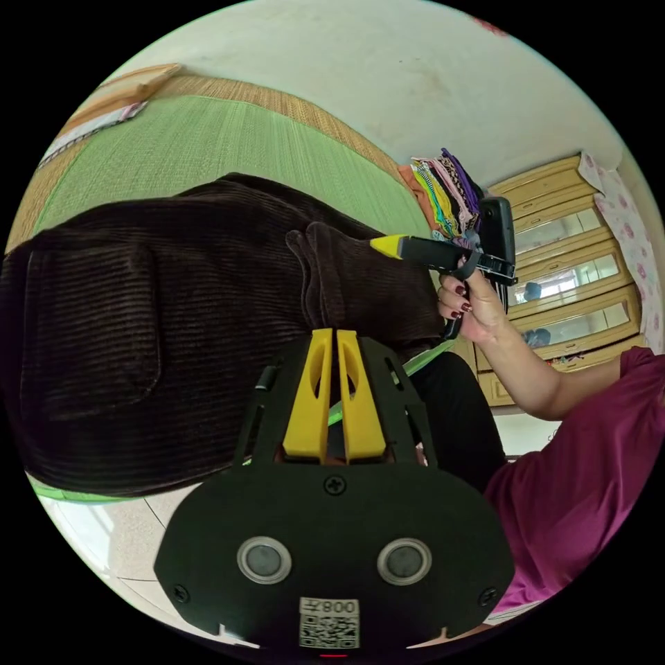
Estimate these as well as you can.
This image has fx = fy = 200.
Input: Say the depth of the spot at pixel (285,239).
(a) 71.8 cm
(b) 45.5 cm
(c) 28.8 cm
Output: c
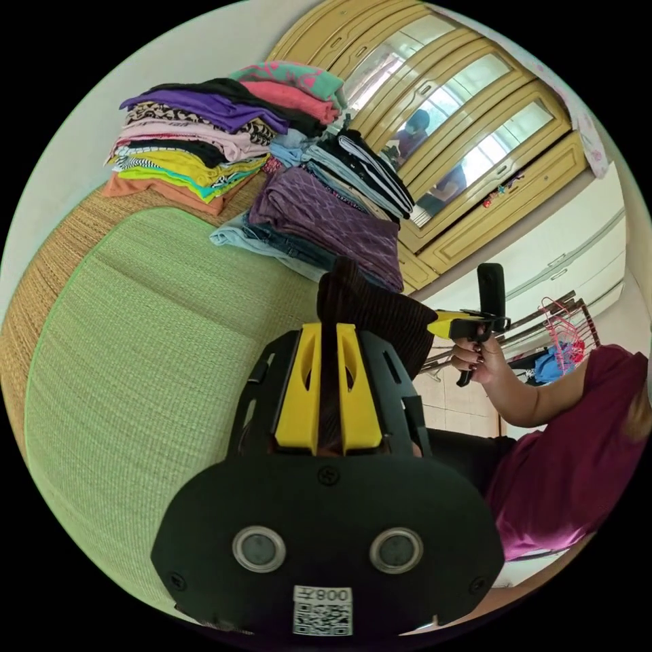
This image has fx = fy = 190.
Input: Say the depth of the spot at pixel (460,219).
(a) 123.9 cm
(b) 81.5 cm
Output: a
